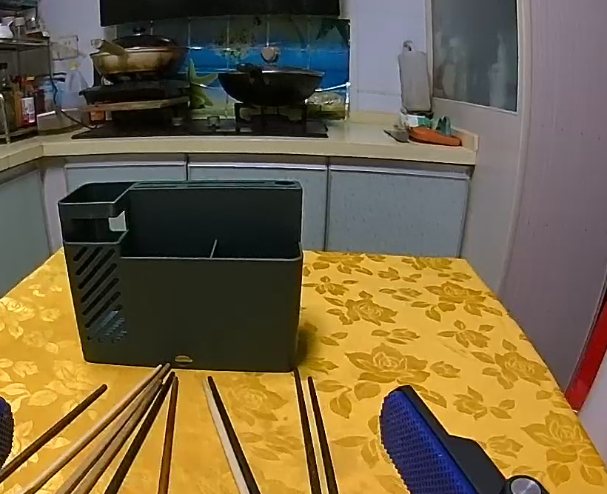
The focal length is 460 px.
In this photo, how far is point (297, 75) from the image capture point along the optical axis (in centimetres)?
123.8

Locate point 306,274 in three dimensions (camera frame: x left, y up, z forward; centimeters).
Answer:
(-0.5, -3.7, 62.6)

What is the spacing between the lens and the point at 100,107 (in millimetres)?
1165

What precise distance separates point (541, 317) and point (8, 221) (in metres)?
1.347

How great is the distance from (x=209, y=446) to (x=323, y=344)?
18.0 centimetres

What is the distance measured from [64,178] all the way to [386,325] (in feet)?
3.421

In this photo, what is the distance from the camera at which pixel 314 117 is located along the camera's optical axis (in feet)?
5.289

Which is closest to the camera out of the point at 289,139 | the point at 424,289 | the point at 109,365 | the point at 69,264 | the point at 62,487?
the point at 62,487

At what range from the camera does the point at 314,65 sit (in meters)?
1.572

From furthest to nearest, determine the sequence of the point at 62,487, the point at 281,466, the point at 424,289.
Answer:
the point at 424,289 > the point at 281,466 > the point at 62,487

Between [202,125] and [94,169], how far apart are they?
1.160 feet

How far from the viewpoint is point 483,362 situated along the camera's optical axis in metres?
0.445

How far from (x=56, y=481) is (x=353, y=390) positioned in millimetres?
260

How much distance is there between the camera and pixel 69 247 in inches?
14.06

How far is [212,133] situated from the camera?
3.941ft

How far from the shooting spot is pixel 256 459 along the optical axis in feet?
1.018

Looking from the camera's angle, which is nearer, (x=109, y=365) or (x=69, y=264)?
(x=69, y=264)

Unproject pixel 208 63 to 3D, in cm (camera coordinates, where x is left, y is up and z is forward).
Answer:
(32.3, 68.1, 156.6)

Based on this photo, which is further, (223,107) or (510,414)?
(223,107)

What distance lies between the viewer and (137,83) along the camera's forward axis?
124.6 centimetres

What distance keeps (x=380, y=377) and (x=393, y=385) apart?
0.016 metres

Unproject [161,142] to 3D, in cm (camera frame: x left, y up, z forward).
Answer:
(36.1, 27.5, 112.4)

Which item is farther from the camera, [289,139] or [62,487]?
[289,139]
